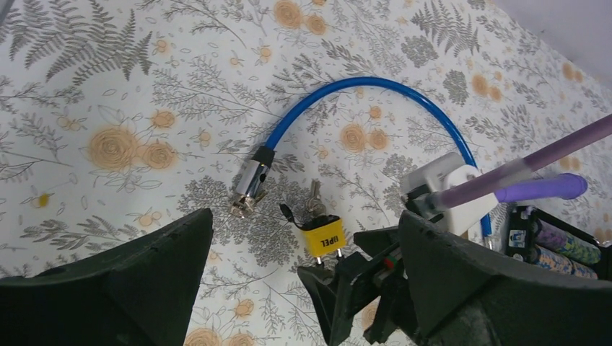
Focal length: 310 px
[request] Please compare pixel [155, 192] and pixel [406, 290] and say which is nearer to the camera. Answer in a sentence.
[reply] Between pixel [406, 290] and pixel [155, 192], the nearer to the camera turns out to be pixel [406, 290].
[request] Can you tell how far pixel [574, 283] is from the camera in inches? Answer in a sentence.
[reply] The range from the camera to pixel [574, 283] is 2.4 inches.
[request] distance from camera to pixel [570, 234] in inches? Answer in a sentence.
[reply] The distance between the lens and pixel [570, 234] is 20.7 inches.
